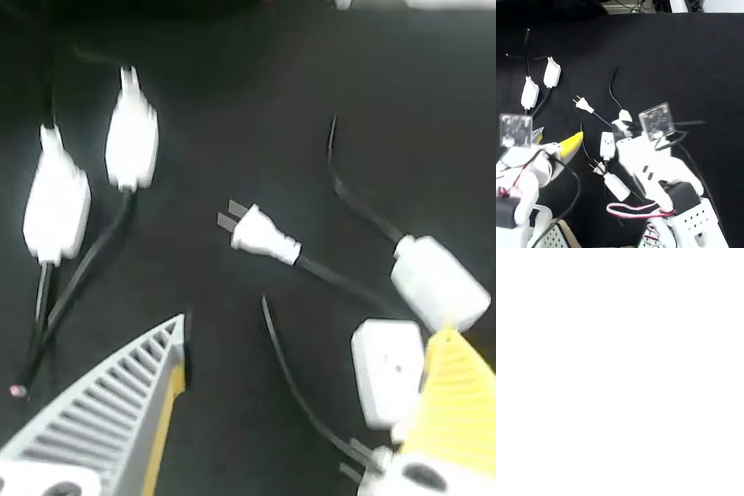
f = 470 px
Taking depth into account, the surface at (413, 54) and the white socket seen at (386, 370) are 0.276 m apart.
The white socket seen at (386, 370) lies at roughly 0.231 m from the camera.
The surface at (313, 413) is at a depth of 0.235 m.
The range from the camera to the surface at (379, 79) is 0.369 m.
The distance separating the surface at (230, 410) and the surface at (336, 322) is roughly 0.075 m.
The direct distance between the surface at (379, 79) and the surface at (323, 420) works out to 0.262 m.
